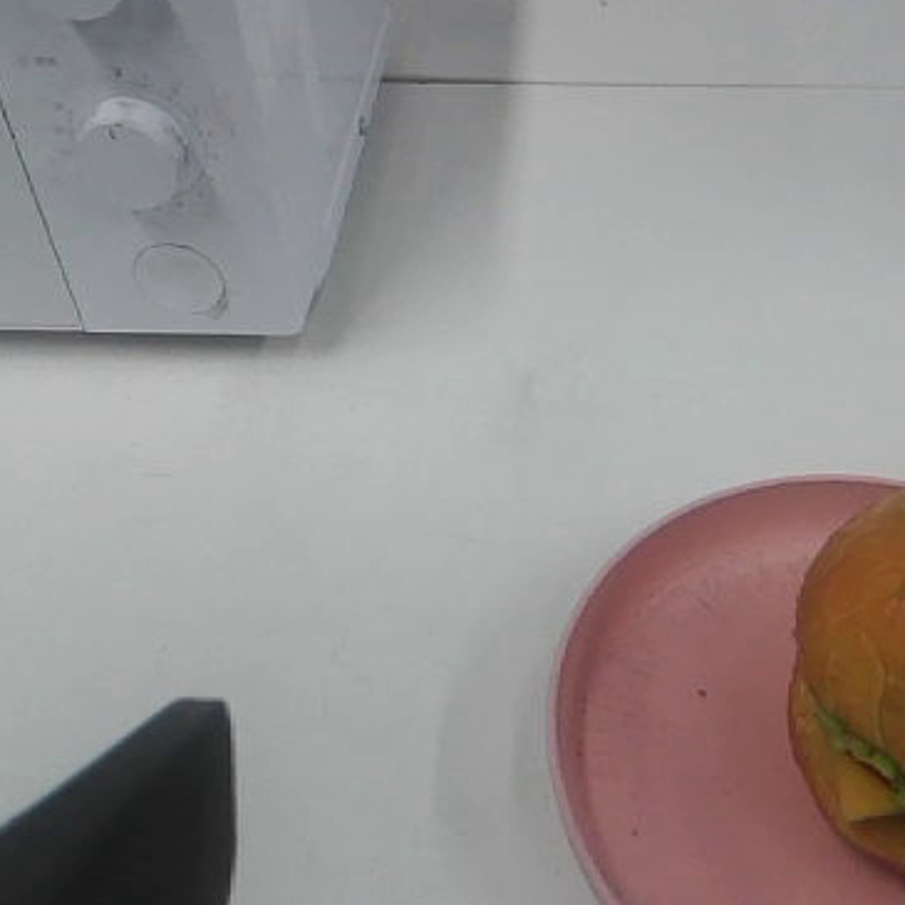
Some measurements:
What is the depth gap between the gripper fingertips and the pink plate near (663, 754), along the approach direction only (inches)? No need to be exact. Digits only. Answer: 9
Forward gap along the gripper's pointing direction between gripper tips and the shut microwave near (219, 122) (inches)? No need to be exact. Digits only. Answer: 15
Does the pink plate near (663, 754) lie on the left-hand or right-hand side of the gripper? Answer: right
